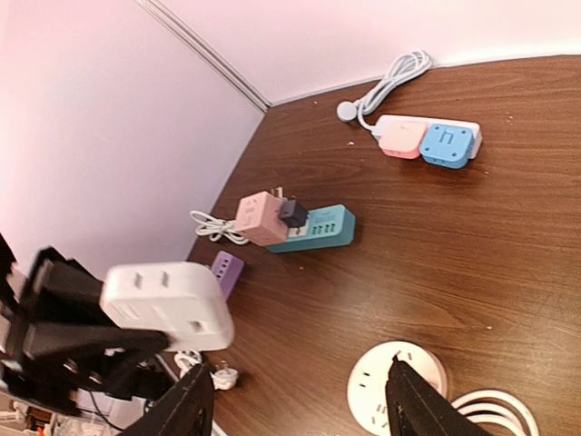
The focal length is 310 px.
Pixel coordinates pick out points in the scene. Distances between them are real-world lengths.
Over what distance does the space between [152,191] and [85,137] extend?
21.2 cm

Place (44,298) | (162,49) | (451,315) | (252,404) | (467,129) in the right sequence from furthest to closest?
(162,49), (252,404), (467,129), (451,315), (44,298)

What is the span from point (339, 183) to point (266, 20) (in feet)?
1.353

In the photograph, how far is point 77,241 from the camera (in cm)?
57.7

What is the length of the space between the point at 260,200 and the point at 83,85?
52.4cm

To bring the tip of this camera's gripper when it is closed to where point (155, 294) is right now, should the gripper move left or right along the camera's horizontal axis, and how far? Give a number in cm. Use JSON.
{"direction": "left", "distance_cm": 5.9}

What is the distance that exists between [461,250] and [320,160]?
323 mm

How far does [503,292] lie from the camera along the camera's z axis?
260mm

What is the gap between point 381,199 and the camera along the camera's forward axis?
43.0 cm

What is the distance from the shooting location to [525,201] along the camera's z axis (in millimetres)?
285

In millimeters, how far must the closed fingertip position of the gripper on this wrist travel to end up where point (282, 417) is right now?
329

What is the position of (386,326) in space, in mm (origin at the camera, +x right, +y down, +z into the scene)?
(106, 128, 330)

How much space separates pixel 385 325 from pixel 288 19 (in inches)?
23.76

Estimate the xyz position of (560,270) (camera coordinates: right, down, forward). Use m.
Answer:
(0.268, 0.055, 0.227)

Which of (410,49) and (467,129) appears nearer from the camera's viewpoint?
(467,129)

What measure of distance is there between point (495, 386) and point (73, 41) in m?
0.959

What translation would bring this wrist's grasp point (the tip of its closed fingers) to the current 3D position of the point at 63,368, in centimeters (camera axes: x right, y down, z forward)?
(-12.9, 2.9, 2.9)

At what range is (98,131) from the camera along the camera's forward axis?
591 millimetres

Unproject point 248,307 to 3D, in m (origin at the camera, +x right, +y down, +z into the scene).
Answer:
(-0.077, 0.151, 0.492)

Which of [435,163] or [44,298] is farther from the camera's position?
[435,163]

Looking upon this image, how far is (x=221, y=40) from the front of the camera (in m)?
0.700

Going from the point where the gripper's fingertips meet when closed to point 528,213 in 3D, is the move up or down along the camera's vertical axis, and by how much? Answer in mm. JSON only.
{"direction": "up", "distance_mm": 58}

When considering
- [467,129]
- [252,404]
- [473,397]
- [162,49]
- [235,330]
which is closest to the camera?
[473,397]

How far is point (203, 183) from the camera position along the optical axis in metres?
0.789

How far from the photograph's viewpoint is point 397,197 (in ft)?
1.355

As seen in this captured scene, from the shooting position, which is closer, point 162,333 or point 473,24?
point 162,333

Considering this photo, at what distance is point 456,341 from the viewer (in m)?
0.270
